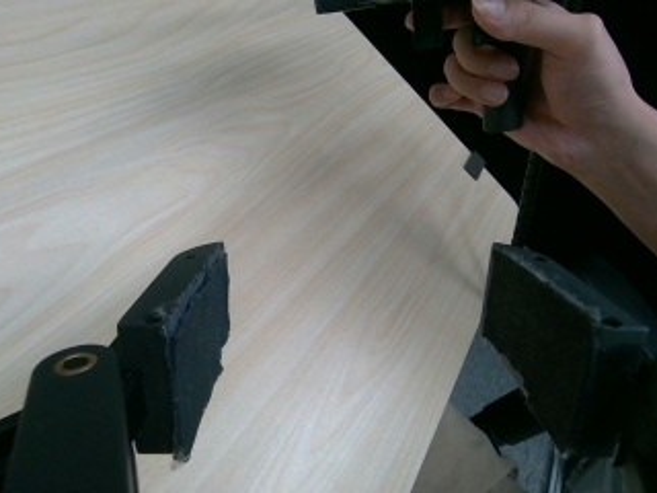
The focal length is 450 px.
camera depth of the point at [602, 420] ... 7.2cm.
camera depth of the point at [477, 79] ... 27.2cm.
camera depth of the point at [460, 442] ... 41.5cm.
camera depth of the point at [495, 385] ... 125.4cm.
